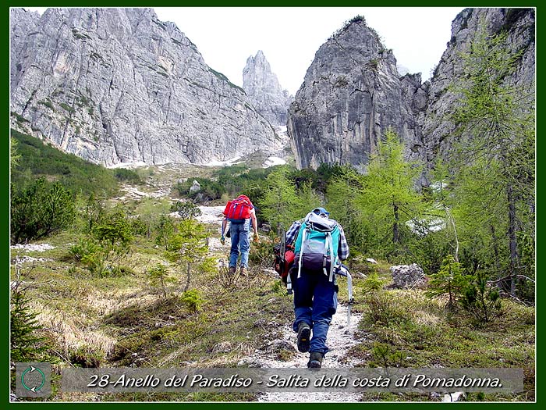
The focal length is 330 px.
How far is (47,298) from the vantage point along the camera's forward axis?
667cm

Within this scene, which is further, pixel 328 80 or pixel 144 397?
pixel 328 80

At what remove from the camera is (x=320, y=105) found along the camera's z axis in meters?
57.0

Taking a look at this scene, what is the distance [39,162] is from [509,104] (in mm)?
74981

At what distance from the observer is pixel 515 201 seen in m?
8.12

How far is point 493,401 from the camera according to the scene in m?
3.10

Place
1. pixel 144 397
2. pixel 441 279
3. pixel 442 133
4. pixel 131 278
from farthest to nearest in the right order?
pixel 442 133
pixel 131 278
pixel 441 279
pixel 144 397

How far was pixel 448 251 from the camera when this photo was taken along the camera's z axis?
10812mm

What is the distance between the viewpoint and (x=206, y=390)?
3.60 meters

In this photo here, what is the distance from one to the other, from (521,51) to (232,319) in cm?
956

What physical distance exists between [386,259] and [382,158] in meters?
6.69

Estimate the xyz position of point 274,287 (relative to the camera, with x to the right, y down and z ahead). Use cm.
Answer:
(3, 175, 712)

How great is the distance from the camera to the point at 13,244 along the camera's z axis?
11789mm

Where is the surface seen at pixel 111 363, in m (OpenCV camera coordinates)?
(-2.28, 2.23, 4.68)

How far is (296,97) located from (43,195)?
179 feet

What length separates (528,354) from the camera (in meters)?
3.94

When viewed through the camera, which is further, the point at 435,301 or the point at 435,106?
the point at 435,106

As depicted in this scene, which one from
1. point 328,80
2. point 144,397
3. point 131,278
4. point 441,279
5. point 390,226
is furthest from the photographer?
point 328,80

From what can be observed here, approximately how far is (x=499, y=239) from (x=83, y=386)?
1033cm

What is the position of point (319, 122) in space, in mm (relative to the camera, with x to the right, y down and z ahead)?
(7895, -14066, 56625)

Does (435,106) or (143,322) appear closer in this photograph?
(143,322)

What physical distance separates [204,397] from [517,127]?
8.93 metres

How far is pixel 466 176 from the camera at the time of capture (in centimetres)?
1032
